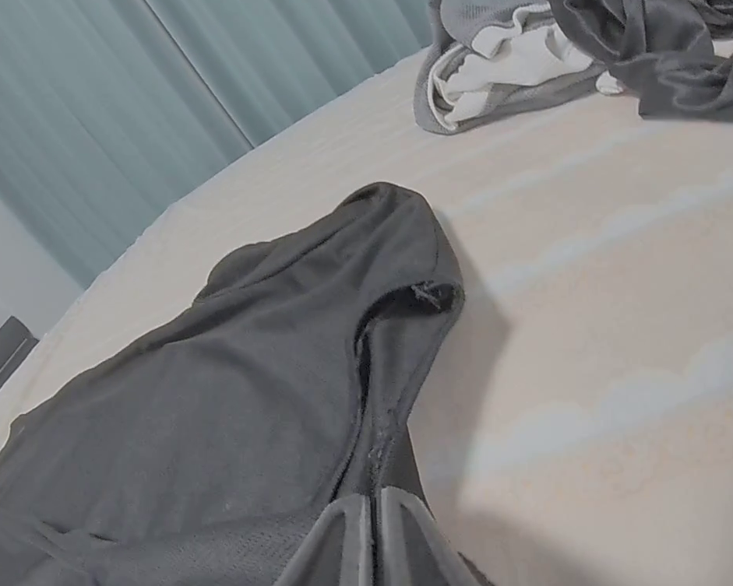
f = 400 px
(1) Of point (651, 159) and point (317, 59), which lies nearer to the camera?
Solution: Point (651, 159).
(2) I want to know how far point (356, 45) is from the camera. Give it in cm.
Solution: 134.4 centimetres.
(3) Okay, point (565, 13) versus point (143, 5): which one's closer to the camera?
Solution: Point (565, 13).
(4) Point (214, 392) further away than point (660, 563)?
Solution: Yes.
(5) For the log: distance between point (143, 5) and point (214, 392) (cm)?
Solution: 172.9 centimetres.
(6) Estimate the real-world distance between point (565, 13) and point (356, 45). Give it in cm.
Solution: 133.8 centimetres.
